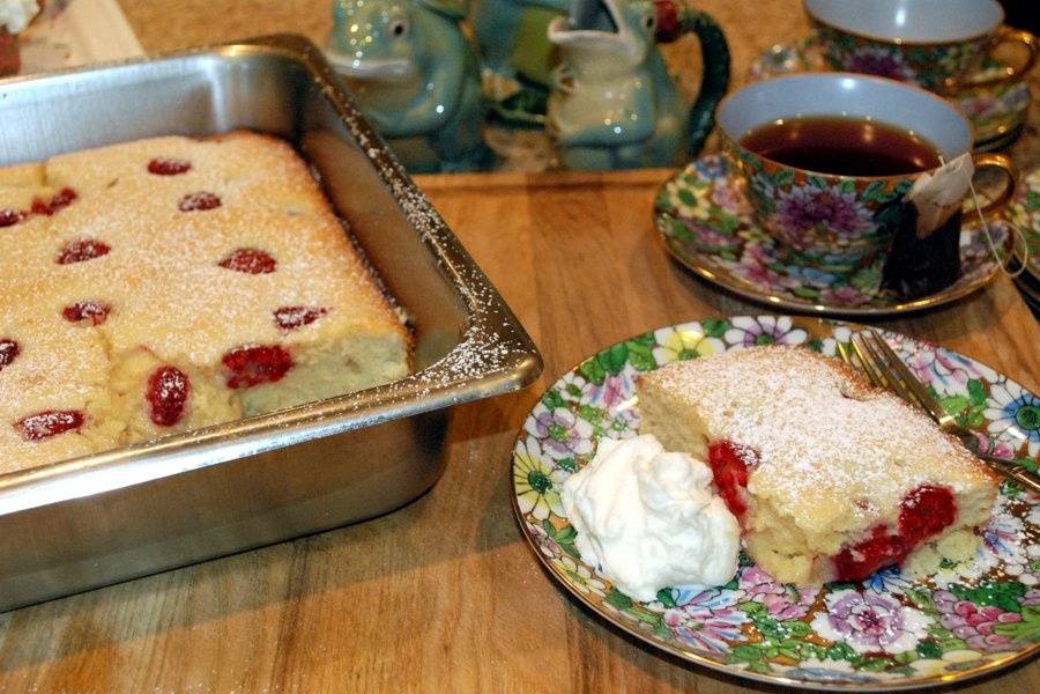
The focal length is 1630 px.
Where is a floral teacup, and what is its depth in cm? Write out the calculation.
Location: (851, 200)
Edges: (726, 147), (1012, 191)
Size in the image = √((1012 - 726)² + (191 - 147)²) = 289 px
Actual size ≈ 11.5 cm
Depth = focal length · actual size / size in the image = 1630 · 11.5 / 289 = 64.9 cm
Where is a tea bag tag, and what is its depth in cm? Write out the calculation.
Location: (941, 192)
Edges: (916, 230), (970, 154)
Size in the image = √((970 - 916)² + (230 - 154)²) = 93 px
Actual size ≈ 3.5 cm
Depth = focal length · actual size / size in the image = 1630 · 3.5 / 93 = 61.3 cm
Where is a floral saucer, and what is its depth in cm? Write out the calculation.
Location: (758, 263)
Edges: (654, 218), (980, 287)
Size in the image = √((980 - 654)² + (287 - 218)²) = 333 px
Actual size ≈ 13.6 cm
Depth = focal length · actual size / size in the image = 1630 · 13.6 / 333 = 66.6 cm
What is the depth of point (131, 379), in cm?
57.2
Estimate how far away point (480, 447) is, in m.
0.584
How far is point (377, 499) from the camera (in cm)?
54.2
